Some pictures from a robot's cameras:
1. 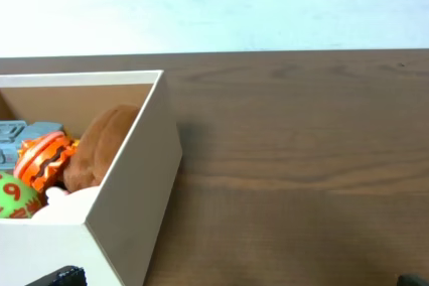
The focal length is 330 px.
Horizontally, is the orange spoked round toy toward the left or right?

Left

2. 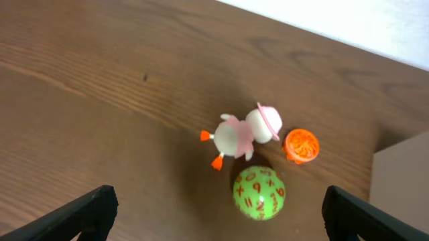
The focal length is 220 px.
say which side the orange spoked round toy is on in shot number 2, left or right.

Right

